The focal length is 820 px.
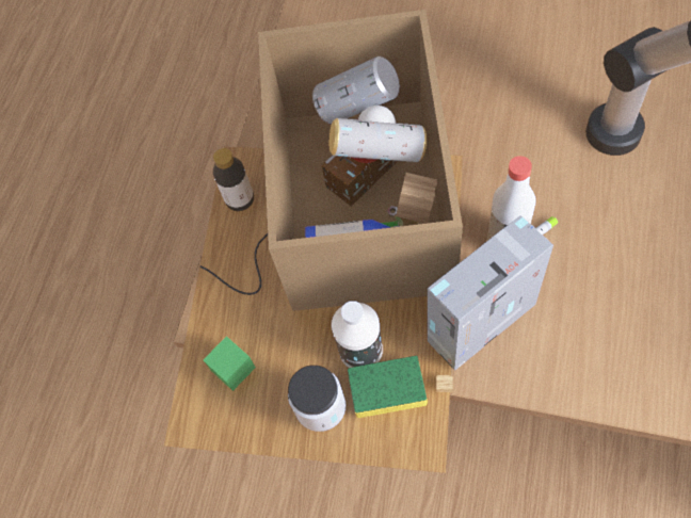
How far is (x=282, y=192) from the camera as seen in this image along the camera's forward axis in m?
1.251

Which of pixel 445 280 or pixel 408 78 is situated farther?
pixel 408 78

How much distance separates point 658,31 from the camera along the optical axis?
119.9cm

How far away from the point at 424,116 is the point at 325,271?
372mm

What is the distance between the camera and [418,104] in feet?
4.760

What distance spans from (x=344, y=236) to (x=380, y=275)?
0.130m

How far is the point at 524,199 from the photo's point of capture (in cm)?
116.6

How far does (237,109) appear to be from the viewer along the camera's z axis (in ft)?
7.559

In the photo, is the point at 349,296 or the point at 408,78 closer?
the point at 349,296

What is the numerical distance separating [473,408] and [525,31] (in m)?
0.840

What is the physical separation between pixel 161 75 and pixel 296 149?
1.107 metres

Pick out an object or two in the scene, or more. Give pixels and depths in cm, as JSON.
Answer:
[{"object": "jar", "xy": [316, 398], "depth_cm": 113.9}, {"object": "can", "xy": [378, 140], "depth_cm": 116.8}, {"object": "block", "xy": [229, 363], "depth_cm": 122.1}]

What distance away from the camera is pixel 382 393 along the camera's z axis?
47.20 inches

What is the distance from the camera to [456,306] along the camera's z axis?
106.4 cm

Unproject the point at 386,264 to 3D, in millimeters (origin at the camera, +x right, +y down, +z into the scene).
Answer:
(59, 8, 1181)

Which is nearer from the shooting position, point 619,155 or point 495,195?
point 495,195

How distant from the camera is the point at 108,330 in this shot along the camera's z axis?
204.1cm

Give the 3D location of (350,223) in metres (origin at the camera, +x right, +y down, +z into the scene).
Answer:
(0.007, -0.053, 1.219)
